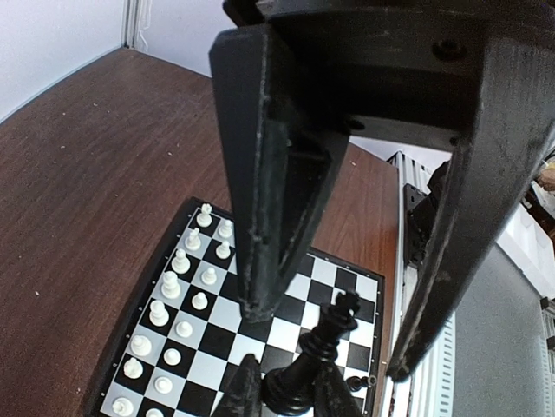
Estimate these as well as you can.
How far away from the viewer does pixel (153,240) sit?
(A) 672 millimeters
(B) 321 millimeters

B

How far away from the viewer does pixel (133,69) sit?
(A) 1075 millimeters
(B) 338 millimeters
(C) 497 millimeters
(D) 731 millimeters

C

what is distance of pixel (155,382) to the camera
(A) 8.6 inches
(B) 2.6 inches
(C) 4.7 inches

A

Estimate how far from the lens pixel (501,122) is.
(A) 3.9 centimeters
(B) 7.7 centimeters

A

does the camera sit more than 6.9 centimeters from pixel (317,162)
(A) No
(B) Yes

B

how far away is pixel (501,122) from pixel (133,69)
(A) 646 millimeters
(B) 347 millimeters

A

